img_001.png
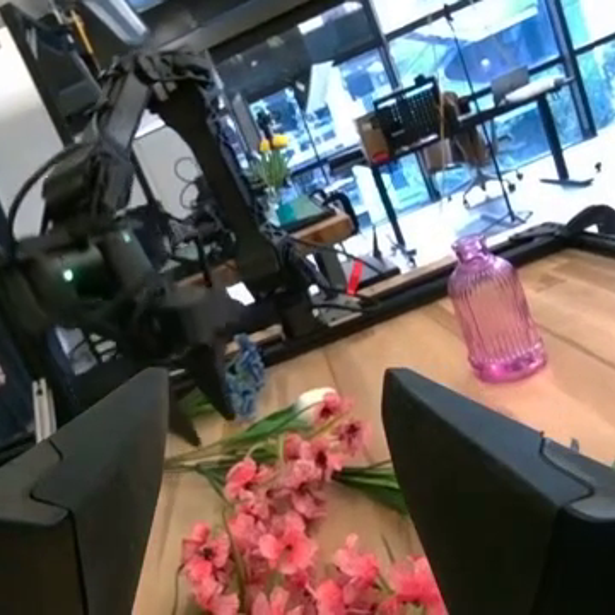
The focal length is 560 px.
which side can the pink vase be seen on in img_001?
right
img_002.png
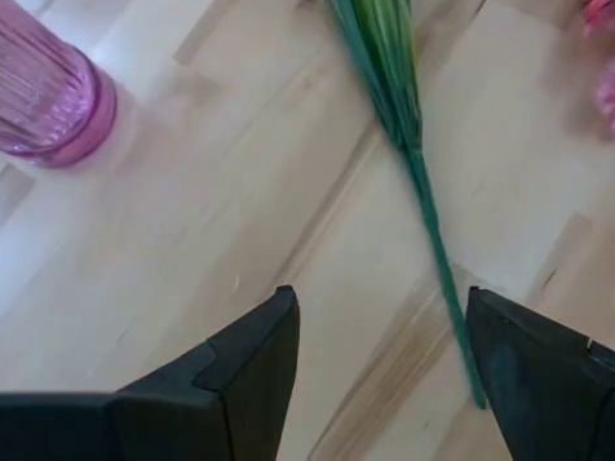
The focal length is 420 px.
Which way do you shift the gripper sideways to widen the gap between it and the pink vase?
right
